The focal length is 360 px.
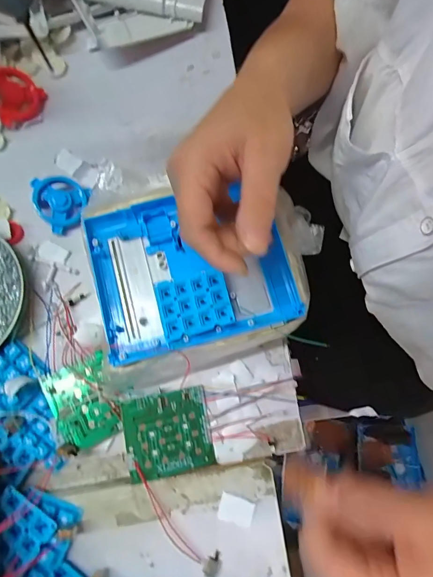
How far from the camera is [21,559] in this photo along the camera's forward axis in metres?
0.264

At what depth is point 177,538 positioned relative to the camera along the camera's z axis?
0.289 metres

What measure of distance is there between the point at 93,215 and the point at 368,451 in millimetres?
821

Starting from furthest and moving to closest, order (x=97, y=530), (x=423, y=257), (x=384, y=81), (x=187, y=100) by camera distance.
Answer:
1. (x=187, y=100)
2. (x=97, y=530)
3. (x=384, y=81)
4. (x=423, y=257)

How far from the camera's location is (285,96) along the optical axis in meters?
0.221

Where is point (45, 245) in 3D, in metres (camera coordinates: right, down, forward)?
(-0.169, -0.042, 0.353)

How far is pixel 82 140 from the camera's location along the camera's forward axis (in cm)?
37.7

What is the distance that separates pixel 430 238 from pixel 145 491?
0.289m

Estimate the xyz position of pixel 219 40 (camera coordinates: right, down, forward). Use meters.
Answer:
(0.004, -0.283, 0.410)

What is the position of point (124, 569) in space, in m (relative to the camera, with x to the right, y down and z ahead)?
(-0.075, 0.227, 0.285)

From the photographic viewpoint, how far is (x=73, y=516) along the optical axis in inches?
11.24

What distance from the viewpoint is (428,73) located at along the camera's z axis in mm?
215

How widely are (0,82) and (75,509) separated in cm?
41.1

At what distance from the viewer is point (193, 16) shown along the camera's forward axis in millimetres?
394

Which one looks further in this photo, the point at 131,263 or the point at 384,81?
the point at 131,263

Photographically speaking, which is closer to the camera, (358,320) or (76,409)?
(76,409)

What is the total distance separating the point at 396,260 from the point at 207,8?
357mm

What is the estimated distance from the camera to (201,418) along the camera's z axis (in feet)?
1.040

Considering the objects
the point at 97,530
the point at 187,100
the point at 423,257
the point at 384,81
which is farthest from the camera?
the point at 187,100

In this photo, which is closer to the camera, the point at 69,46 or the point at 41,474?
the point at 41,474

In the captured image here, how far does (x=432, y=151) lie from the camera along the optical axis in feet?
0.719

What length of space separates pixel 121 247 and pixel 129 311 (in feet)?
0.192
